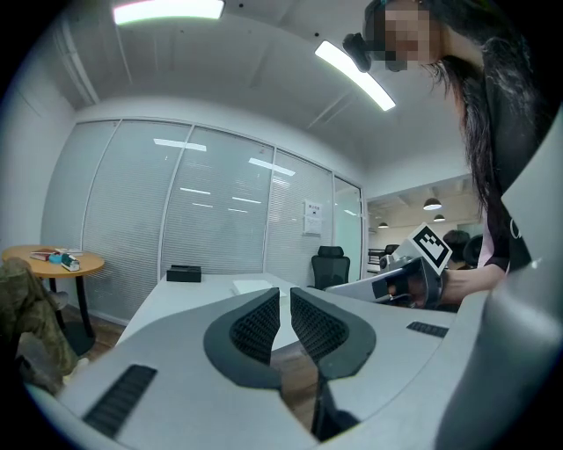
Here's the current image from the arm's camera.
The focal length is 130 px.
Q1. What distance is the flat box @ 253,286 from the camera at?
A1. 2.5 ft

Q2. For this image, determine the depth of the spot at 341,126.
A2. 7.1 ft

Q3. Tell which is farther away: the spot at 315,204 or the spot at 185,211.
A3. The spot at 315,204

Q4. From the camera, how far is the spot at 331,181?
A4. 6.6 ft

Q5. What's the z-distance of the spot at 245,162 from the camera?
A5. 4.6 ft

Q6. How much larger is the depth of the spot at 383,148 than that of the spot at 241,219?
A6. 2.3 ft

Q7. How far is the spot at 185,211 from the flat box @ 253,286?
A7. 3.2 ft

